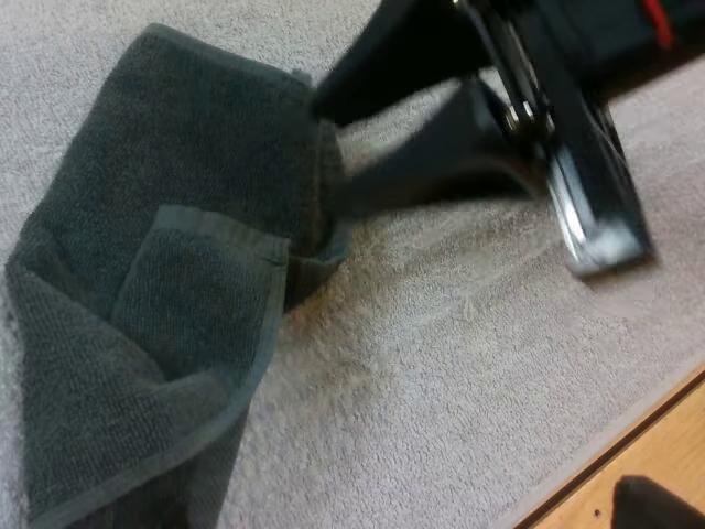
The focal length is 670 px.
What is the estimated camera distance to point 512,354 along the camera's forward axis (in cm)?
37.4

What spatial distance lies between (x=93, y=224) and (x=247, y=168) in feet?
0.23

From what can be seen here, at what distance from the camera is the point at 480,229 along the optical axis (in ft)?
1.29

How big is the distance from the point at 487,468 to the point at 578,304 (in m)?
0.11

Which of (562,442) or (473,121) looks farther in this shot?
(562,442)

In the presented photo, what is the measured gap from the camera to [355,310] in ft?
1.16

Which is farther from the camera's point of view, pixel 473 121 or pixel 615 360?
pixel 615 360

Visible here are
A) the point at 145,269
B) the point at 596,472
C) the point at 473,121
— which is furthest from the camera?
the point at 596,472

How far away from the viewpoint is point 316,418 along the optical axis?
12.98 inches

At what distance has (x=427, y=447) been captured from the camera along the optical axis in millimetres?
343

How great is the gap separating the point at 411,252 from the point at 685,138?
0.23 meters

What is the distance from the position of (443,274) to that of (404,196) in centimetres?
16.3

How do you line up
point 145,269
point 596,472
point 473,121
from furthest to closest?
point 596,472 > point 145,269 > point 473,121

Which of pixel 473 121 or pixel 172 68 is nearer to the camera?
pixel 473 121

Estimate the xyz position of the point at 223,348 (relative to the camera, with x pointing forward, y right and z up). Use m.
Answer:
(0.270, -0.059, -0.029)

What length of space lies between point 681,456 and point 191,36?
1.180 ft

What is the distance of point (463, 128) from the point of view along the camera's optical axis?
7.76 inches

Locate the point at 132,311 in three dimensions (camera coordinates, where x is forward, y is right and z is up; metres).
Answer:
(0.264, -0.092, -0.014)

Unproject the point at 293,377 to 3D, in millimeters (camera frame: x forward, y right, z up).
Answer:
(332, -37, -50)

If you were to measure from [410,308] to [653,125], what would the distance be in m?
0.23

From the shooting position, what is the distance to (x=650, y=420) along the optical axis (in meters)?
0.39

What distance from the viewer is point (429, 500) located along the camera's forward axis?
0.33 m

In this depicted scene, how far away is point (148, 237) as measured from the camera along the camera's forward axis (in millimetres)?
278
